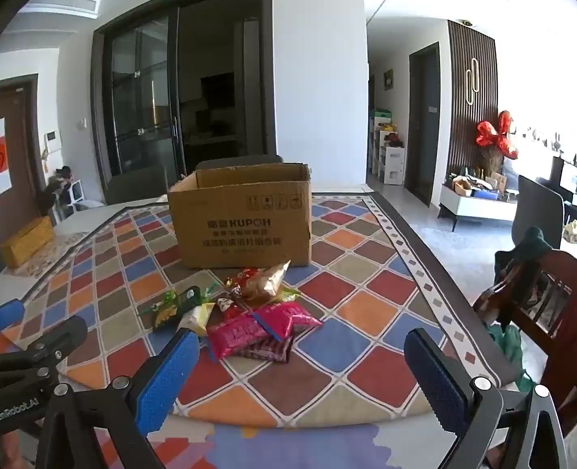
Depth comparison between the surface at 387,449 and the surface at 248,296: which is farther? the surface at 248,296
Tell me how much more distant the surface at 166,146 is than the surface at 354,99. about 12.1 in
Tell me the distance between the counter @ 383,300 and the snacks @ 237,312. about 8.1 in
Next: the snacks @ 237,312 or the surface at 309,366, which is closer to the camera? the surface at 309,366
